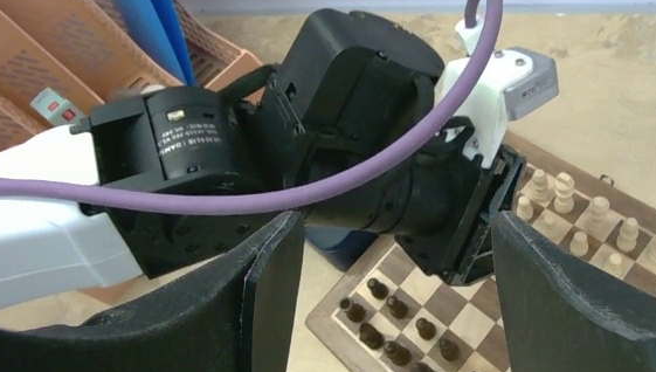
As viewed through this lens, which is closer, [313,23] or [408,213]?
[313,23]

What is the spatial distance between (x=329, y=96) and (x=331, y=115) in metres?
0.011

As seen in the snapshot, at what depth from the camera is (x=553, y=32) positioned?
0.600m

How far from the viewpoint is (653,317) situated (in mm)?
67

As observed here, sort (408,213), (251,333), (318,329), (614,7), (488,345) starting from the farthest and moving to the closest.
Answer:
(614,7) > (318,329) > (488,345) > (408,213) > (251,333)

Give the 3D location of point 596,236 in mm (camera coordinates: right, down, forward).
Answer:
(244, 47, 432)

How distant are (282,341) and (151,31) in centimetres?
65.8

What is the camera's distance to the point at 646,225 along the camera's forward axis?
1.377 ft

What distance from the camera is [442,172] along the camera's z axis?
1.011 ft

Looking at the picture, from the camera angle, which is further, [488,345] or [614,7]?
[614,7]

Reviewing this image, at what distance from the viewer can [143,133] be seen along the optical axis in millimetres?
243

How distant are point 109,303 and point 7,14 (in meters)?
0.385

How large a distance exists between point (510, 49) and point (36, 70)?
637mm

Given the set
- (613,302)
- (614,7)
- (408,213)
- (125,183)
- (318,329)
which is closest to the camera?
(613,302)

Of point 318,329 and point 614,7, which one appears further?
point 614,7

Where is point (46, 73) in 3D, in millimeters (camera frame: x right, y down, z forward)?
(-359, -147, 705)

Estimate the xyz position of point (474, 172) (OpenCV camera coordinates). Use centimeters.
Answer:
(9.0, -0.8, 30.3)

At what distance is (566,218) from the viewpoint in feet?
1.481

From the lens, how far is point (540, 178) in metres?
0.447

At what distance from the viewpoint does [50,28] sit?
728mm

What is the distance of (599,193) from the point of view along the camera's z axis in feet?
1.477

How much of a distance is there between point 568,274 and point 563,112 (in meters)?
0.508

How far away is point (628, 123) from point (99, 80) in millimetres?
730
